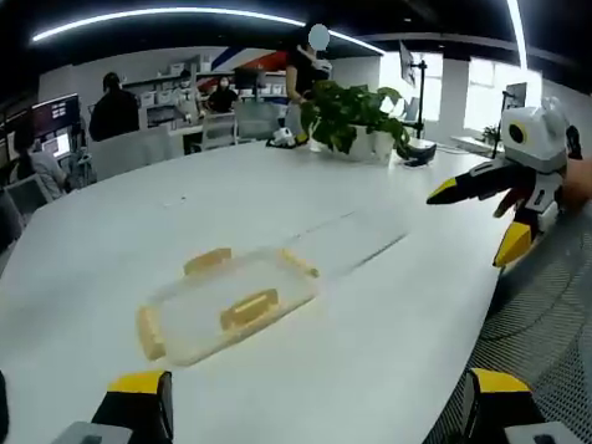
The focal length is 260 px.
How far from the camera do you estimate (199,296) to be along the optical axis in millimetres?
269

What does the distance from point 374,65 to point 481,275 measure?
6.688 meters

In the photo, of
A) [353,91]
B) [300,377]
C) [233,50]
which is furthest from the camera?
[233,50]

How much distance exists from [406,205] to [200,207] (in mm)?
417

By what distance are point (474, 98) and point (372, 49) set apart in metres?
2.605

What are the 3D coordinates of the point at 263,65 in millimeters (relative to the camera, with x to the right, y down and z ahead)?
(-807, -3391, 4964)

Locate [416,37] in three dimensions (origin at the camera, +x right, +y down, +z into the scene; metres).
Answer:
(2.393, -4.143, 4.285)

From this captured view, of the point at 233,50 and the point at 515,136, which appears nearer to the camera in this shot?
the point at 515,136

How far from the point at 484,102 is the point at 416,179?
5.417 meters

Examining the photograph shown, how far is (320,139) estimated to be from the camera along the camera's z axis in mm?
928

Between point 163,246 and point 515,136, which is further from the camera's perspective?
point 163,246

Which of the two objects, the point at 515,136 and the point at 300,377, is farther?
the point at 515,136

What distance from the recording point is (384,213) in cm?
46.9

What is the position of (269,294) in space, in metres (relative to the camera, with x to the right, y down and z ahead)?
(-0.025, 0.064, 0.232)

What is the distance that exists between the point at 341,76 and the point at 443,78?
2.637 metres

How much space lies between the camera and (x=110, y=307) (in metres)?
0.247

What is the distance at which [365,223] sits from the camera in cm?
43.0

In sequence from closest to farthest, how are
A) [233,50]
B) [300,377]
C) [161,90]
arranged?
1. [300,377]
2. [161,90]
3. [233,50]

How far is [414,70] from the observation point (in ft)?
6.770

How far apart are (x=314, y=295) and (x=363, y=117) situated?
68.6cm

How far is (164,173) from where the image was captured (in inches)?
32.63

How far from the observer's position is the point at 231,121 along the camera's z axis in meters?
2.938

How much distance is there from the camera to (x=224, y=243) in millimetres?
375
